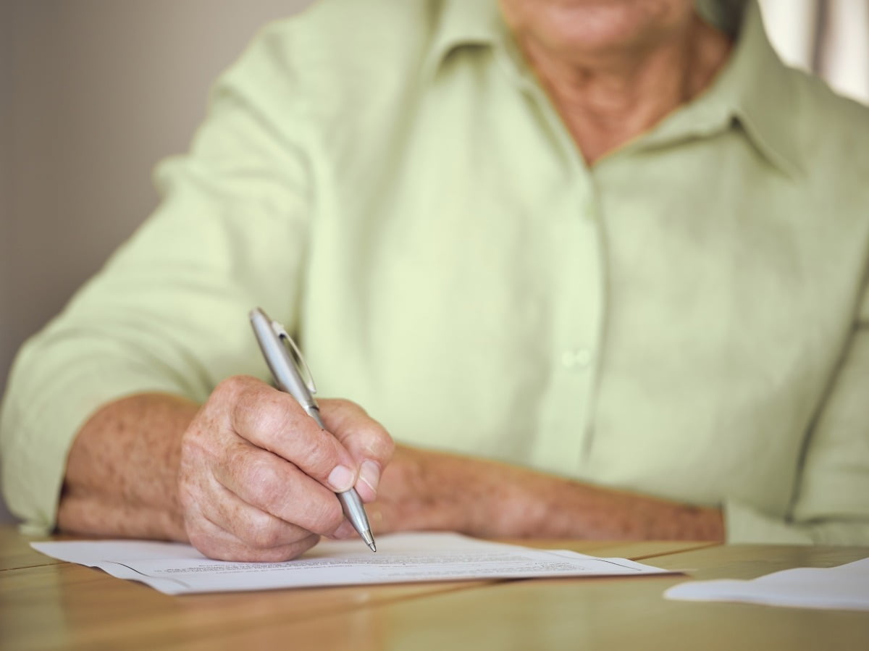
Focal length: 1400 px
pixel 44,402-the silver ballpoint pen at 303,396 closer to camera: the silver ballpoint pen at 303,396
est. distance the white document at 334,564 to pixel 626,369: 15.5 inches
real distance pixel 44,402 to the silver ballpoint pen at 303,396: 9.2 inches
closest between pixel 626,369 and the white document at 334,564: the white document at 334,564
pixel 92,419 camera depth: 32.0 inches
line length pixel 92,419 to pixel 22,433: 2.6 inches
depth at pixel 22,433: 33.6 inches
